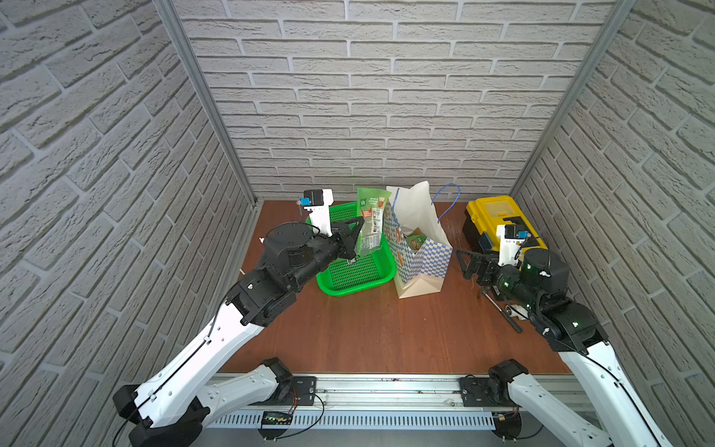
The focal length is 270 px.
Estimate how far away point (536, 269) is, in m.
0.477
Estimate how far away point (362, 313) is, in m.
0.905
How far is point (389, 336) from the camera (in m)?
0.856
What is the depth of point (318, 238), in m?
0.529
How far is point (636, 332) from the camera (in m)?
0.677
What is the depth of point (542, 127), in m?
0.983
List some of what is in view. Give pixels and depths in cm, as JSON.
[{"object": "small hammer black handle", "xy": [484, 290], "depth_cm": 94.5}]
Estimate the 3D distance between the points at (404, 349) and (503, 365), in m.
0.274
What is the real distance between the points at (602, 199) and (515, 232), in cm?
42.6
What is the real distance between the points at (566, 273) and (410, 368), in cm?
52.7
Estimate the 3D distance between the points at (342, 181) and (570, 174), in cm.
83.7
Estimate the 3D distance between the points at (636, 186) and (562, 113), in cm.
37.3
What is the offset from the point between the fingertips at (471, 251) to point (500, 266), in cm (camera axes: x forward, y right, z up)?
-10.2, 2.4, -2.4
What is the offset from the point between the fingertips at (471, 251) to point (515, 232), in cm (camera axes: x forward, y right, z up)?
-12.3, 4.6, 5.1
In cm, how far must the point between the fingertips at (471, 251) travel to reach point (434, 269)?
18.4
